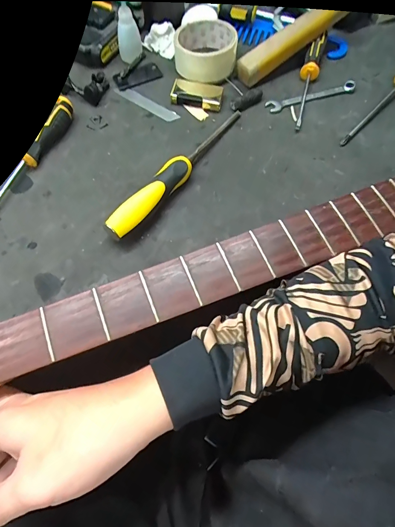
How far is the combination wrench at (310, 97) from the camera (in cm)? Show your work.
Opposite edges: (265, 107), (355, 84)
Actual size across the view ~ 13.1 cm
Size in pixels = sqrt((355 - 265)**2 + (107 - 84)**2) = 93 px
Focal length ~ 300 px
Depth = focal length * actual size / size in pixels = 300 * 13.1 / 93 = 42.3 cm
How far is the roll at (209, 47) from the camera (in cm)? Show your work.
Opposite edges: (205, 20), (205, 83)
Actual size across the view ~ 9.1 cm
Size in pixels = 83 - 20 = 63 px
Depth = focal length * actual size / size in pixels = 300 * 9.1 / 63 = 43.3 cm
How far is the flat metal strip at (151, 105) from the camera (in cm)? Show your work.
Opposite edges: (116, 88), (175, 120)
Actual size across the view ~ 9.4 cm
Size in pixels = sqrt((175 - 116)**2 + (120 - 88)**2) = 67 px
Depth = focal length * actual size / size in pixels = 300 * 9.4 / 67 = 42.1 cm
